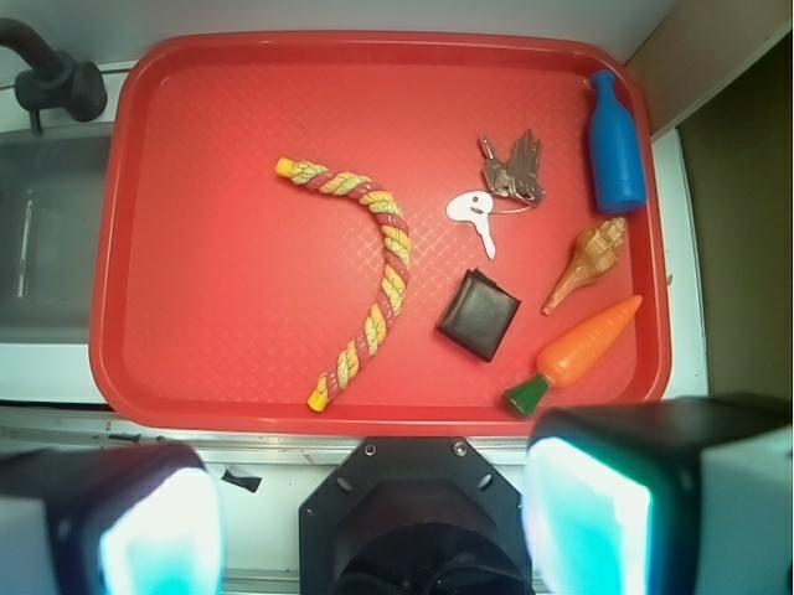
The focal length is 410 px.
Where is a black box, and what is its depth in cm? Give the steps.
Pixel: (478, 316)
Edges: (462, 346), (496, 285)
Span in pixels = √((496 − 462)² + (346 − 285)²) = 70 px
Physical span ≈ 4.7 cm
Depth = focal length × physical span / span in pixels = 410 × 4.7 / 70 = 27.5 cm
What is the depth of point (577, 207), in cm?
31.0
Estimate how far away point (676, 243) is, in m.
0.311
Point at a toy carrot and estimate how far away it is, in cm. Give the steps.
Pixel: (583, 348)
Edges: (562, 335), (588, 369)
Span in pixels = √((588 − 562)² + (369 − 335)²) = 43 px
Physical span ≈ 2.9 cm
Depth = focal length × physical span / span in pixels = 410 × 2.9 / 43 = 27.7 cm
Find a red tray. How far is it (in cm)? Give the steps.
Pixel: (210, 248)
Edges: (101, 234), (660, 234)
Span in pixels = 660 − 101 = 559 px
Physical span ≈ 41.1 cm
Depth = focal length × physical span / span in pixels = 410 × 41.1 / 559 = 30.1 cm
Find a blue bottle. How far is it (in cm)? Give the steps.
Pixel: (615, 141)
Edges: (588, 145), (638, 139)
Span in pixels = √((638 − 588)² + (145 − 139)²) = 50 px
Physical span ≈ 3.6 cm
Depth = focal length × physical span / span in pixels = 410 × 3.6 / 50 = 29.5 cm
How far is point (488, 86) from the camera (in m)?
0.318
